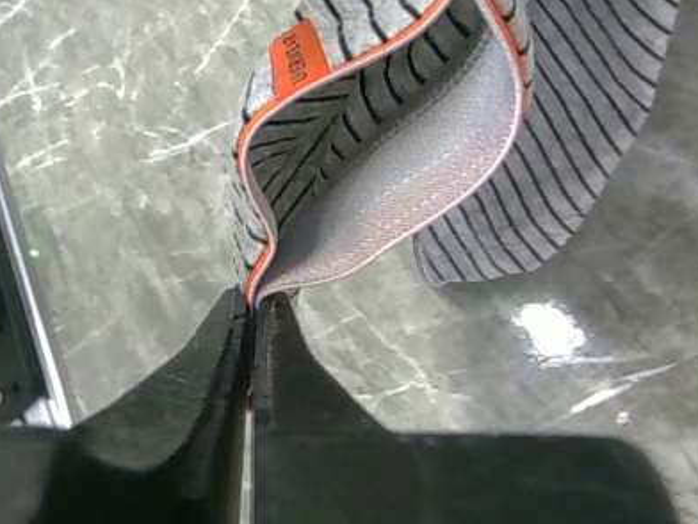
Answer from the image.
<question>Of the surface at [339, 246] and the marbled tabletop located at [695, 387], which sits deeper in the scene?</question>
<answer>The marbled tabletop located at [695, 387]</answer>
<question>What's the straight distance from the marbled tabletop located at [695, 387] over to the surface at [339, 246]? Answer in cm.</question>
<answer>13.9 cm</answer>
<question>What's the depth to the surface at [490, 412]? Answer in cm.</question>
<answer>24.8 cm</answer>
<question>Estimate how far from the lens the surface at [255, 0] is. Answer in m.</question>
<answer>0.313 m</answer>
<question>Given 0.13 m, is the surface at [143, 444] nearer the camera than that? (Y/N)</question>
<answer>Y</answer>
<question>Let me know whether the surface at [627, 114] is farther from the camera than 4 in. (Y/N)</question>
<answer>Y</answer>
